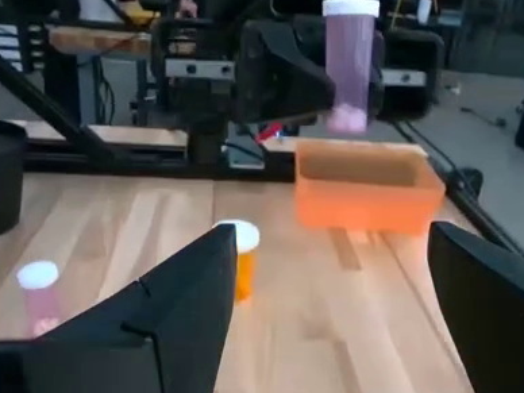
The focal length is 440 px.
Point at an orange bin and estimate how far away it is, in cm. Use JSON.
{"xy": [368, 185], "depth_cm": 51.6}
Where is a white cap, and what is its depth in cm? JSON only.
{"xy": [38, 274], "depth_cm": 33.1}
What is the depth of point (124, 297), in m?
0.07
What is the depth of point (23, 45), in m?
1.55
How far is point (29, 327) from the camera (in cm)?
35.4
